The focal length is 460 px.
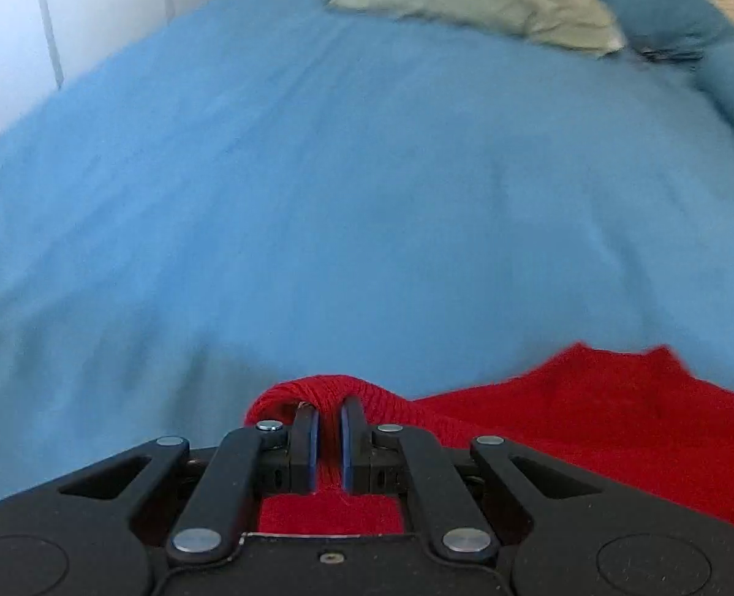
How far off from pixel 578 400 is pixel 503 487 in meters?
0.176

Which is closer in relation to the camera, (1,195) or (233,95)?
(1,195)

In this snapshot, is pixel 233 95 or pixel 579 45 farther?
pixel 579 45

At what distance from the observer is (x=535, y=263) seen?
30.8cm

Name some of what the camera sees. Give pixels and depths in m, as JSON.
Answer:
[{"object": "red sweater", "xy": [613, 432], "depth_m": 0.210}]

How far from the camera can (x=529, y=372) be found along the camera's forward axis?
244mm

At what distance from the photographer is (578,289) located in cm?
29.3

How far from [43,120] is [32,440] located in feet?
1.315

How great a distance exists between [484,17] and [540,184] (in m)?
0.582

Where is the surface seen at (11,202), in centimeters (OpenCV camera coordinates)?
(-30.8, -8.4, 29.9)

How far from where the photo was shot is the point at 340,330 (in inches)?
10.02

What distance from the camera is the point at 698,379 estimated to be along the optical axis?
23.9 cm

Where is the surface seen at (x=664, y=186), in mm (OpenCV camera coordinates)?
(333, -121, 414)

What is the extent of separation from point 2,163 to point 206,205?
0.837ft

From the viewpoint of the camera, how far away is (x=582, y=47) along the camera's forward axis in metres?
0.737

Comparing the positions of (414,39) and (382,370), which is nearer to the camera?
(382,370)

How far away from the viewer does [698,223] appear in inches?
14.63

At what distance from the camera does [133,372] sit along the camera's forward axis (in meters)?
0.219
